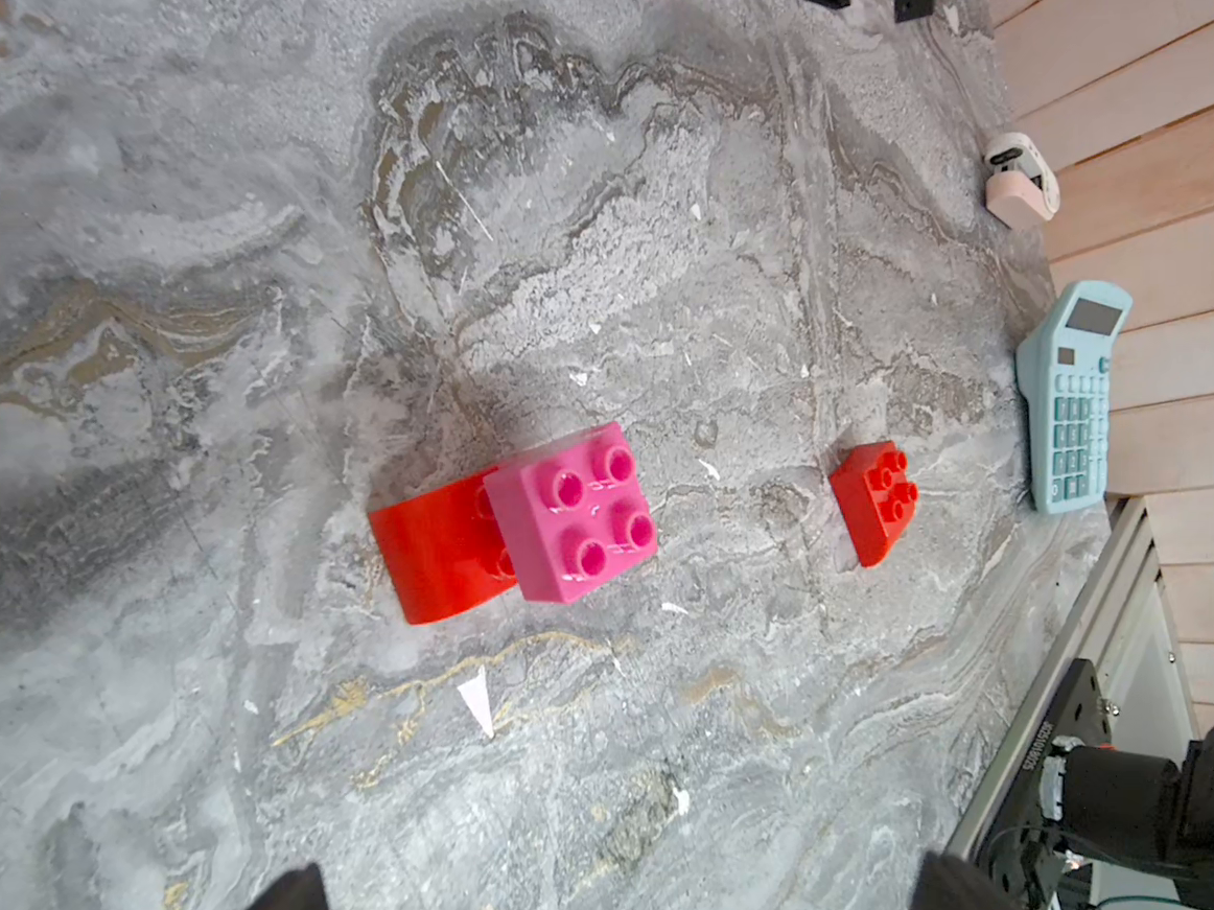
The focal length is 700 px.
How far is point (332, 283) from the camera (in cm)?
19.0
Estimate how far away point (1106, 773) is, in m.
0.416
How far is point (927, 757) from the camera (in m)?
0.362
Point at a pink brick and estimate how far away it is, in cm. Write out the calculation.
Location: (567, 497)
Edges: (549, 444), (599, 585)
Apparent size = sqrt((599 - 549)^2 + (585 - 444)^2) = 150 px
Physical size: about 3.3 cm
Depth = focal length * physical size / apparent size = 700 * 3.3 / 150 = 15.4 cm
